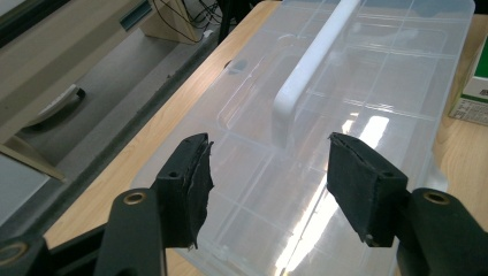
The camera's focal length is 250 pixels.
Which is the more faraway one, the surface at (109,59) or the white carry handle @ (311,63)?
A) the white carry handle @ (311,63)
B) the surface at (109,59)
B
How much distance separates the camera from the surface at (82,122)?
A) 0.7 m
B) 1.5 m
B
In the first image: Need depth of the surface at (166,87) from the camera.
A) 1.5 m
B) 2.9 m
A
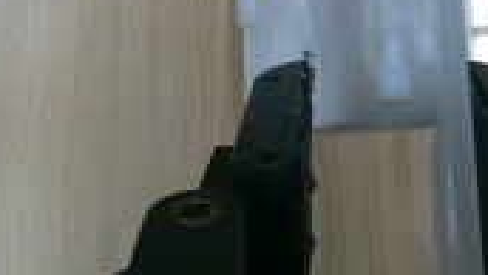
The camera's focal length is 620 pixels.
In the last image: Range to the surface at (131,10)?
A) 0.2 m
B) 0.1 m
A
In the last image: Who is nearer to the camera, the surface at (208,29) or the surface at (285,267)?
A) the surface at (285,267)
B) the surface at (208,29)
A
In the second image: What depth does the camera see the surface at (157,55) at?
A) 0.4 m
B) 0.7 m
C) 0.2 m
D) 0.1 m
C
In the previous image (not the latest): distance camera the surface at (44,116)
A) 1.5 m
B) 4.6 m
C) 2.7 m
A
